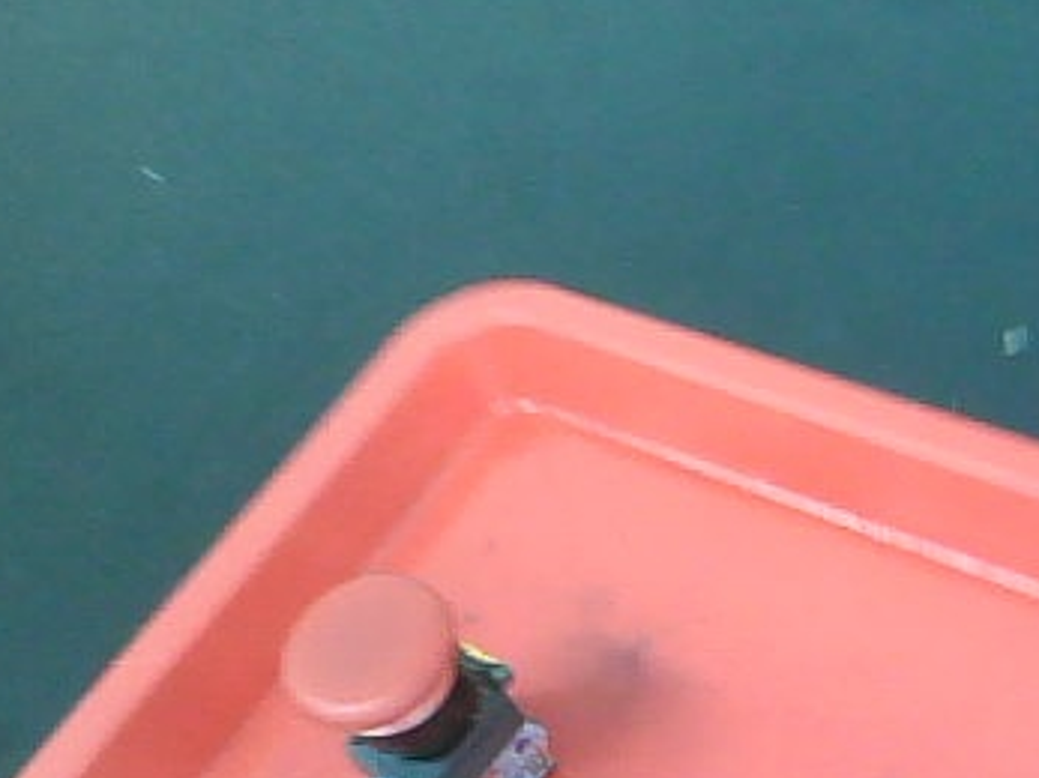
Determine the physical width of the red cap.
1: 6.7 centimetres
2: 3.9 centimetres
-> 2
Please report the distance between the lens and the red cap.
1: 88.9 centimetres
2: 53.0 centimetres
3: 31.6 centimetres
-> 3
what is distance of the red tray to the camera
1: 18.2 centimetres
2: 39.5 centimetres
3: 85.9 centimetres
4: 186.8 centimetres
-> 2
